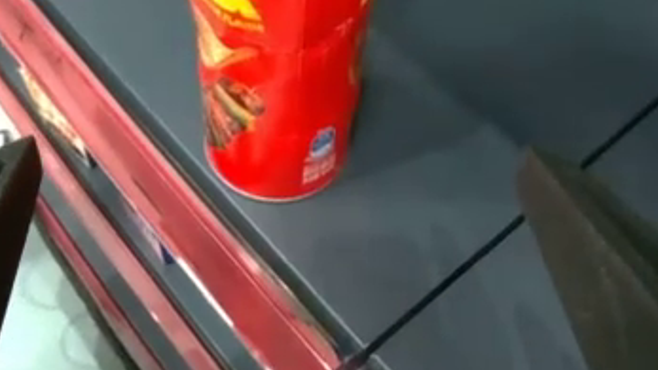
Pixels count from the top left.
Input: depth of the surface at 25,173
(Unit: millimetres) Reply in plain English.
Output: From where the picture was taken, the surface at 25,173 is about 107 mm away.
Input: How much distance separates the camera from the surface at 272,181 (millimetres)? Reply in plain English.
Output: The z-distance from the camera to the surface at 272,181 is 271 mm.
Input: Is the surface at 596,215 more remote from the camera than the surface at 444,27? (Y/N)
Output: N
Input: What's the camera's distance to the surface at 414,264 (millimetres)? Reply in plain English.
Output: The distance from the camera to the surface at 414,264 is 277 mm.
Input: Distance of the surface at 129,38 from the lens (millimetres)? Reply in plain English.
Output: The distance from the camera to the surface at 129,38 is 333 mm.
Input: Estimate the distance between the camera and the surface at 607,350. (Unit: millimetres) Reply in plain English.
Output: The surface at 607,350 has a depth from the camera of 100 mm.
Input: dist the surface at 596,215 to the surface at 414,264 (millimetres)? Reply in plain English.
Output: From the surface at 596,215 to the surface at 414,264 it is 175 mm.
